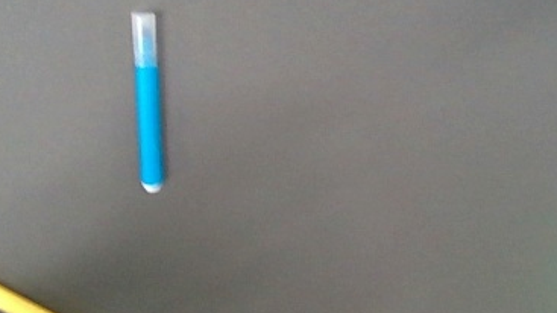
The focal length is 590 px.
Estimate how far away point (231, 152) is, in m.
0.45
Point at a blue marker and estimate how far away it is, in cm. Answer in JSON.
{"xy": [144, 22], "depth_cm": 39.5}
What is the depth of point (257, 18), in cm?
40.1
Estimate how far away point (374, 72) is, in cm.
42.6
